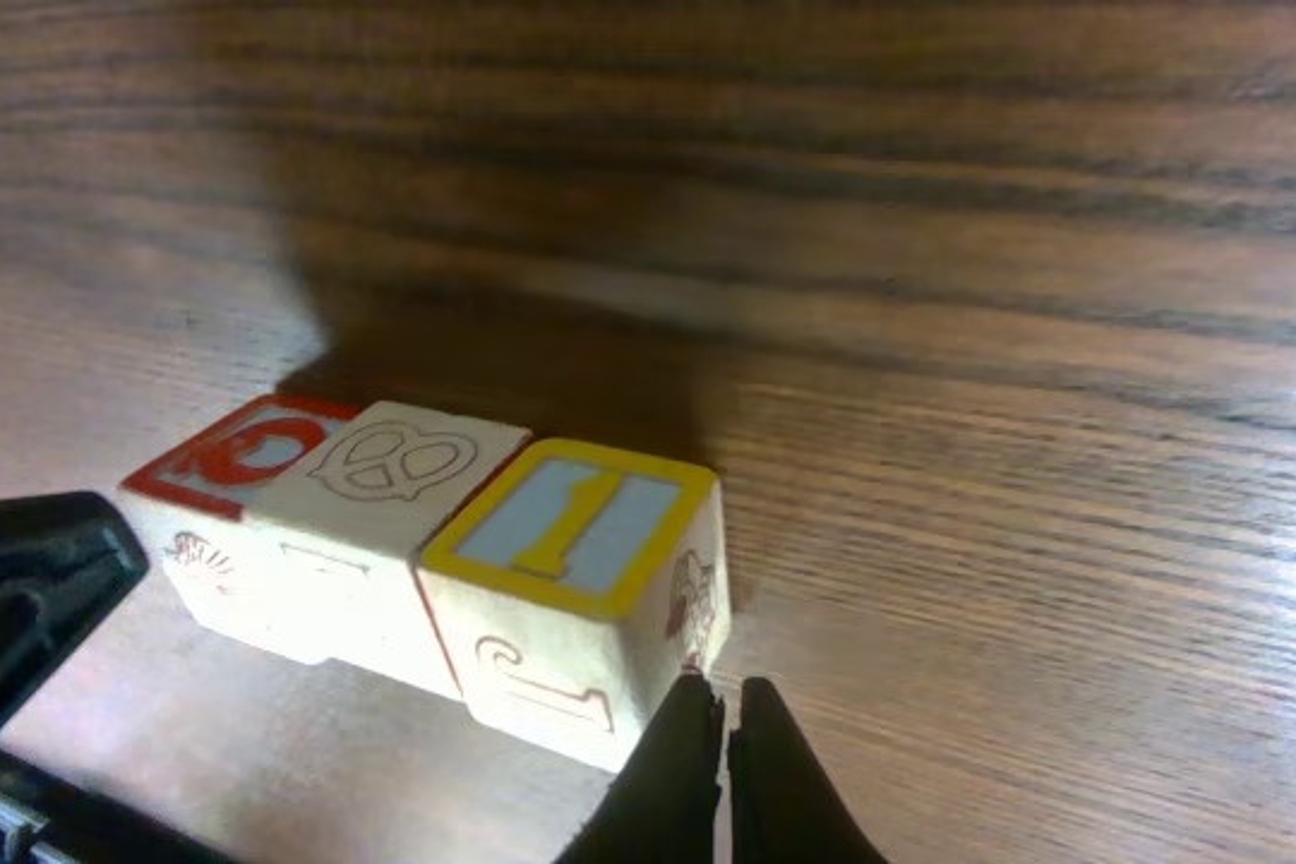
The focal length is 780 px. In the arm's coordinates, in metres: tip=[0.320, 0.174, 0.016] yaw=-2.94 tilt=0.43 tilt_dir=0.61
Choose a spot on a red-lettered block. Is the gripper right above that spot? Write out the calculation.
Red-lettered block: pixel (186, 495)
Where the gripper would land: (789, 576)
Offset right in the picture ≈ -0.085 m
Offset up in the picture ≈ 0.008 m
Picture right, in the arm's axes = (cos(yaw), sin(yaw)) = (cos(-2.94), sin(-2.94)) = (-0.980, -0.200)
Picture up, in the arm's axes = (-sin(yaw), cos(yaw)) = (0.200, -0.980)
Move = offset right × picture right + offset up × picture up = -0.085 × (-0.980, -0.200) + 0.008 × (0.200, -0.980) = (0.085, 0.009) m
New position = tip + move = (0.320, 0.174) + (0.085, 0.009) = (0.405, 0.183) m
Distance to move = √(0.085² + 0.009²) = 0.085 m
Lined up (within 0.02 m)? 0.085 ≥ 0.02, so no
